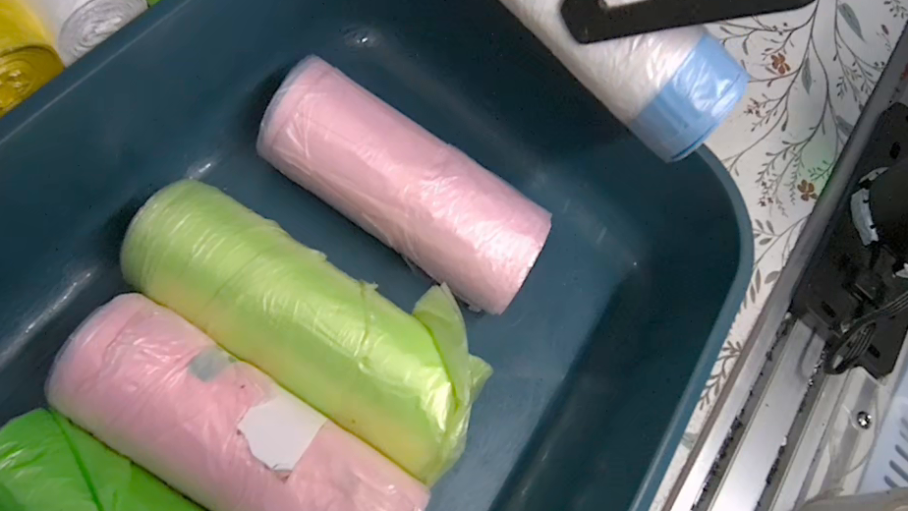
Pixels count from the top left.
Sanity check: how long is the pink roll seen at (349, 148) really, in meters?
Approximately 0.130 m.
Edge to edge, how wide is the pink roll seen at (349, 148), in meters?
I'd put it at 0.050 m.
I want the one farther from the camera, the bright green roll seen at (47, 497) or the pink roll seen at (349, 148).
The pink roll is further.
